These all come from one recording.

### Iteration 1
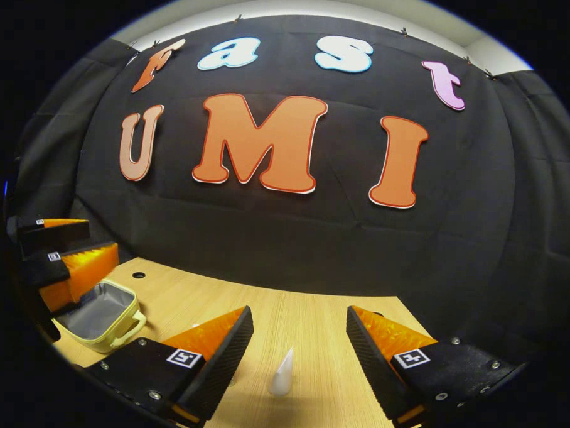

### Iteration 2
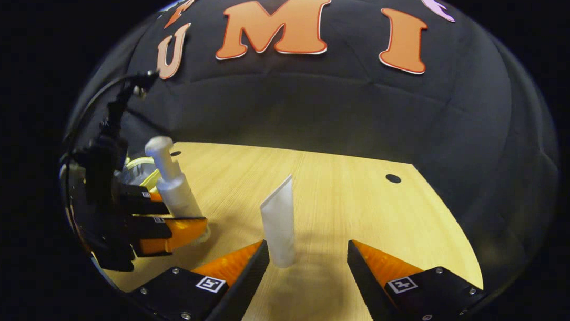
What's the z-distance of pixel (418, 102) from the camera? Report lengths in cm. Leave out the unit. 38.7
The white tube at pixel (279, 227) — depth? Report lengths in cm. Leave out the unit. 18.2
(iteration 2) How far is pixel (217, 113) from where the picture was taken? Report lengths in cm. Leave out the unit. 59.8
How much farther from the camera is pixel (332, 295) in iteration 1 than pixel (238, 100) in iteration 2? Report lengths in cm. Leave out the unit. 8.5
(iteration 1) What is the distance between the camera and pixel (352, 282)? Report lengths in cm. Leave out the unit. 60.9
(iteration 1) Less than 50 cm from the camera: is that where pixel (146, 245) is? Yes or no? No.
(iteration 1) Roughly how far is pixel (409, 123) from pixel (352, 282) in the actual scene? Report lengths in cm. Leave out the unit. 61.1
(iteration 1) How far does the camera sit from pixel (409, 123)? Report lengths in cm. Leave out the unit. 46.7
